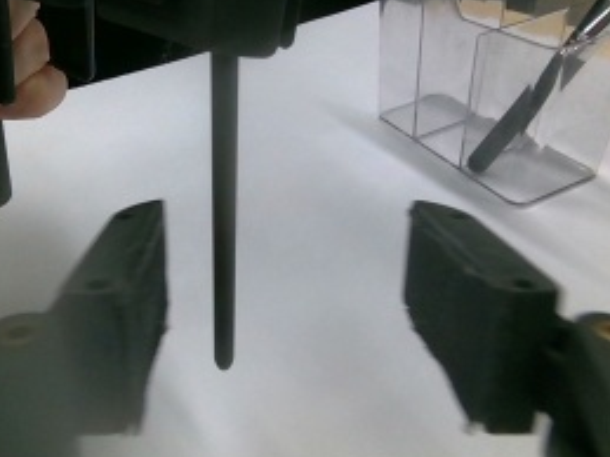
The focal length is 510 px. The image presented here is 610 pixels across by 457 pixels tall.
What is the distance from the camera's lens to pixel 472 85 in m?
0.27

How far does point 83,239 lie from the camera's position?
27.8cm

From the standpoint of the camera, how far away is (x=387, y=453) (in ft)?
0.59

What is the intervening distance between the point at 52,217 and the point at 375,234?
0.19 meters

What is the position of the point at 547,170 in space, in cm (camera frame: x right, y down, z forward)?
(12.1, -2.9, 27.2)

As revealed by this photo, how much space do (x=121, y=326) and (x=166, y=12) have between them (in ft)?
0.19

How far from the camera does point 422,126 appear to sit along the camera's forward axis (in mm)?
316

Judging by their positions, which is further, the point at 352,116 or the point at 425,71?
the point at 352,116

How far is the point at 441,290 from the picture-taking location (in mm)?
86

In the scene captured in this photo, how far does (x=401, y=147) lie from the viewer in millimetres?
329

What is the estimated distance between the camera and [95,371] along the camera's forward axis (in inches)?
2.58

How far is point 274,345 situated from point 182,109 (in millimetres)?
244

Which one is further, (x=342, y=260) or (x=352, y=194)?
(x=352, y=194)

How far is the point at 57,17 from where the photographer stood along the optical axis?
0.14 meters

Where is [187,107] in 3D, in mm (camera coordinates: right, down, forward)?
(-94, -97, 397)

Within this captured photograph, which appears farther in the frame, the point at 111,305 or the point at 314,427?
the point at 314,427

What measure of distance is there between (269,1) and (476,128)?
0.21 m
